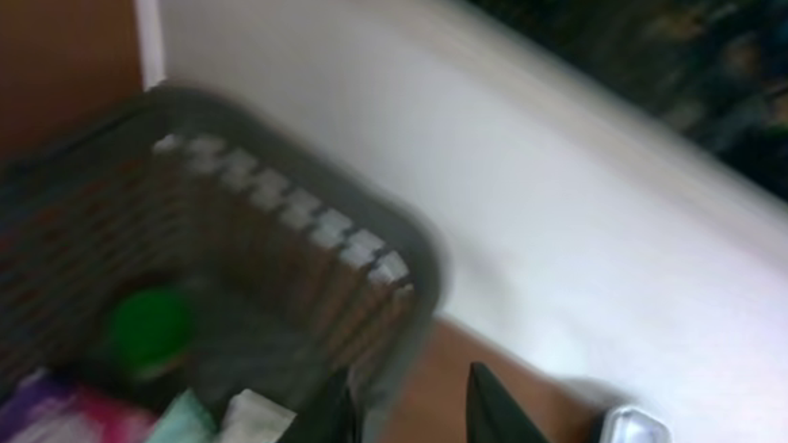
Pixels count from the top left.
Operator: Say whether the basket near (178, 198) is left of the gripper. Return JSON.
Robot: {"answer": true}
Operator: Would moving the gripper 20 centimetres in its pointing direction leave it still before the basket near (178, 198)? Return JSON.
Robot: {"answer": true}
